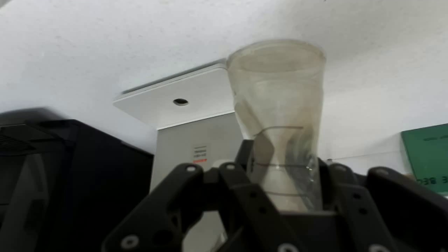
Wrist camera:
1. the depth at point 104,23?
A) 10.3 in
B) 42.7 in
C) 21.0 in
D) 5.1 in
A
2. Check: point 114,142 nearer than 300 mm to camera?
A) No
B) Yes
A
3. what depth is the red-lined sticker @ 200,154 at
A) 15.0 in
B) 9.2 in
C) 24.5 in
A
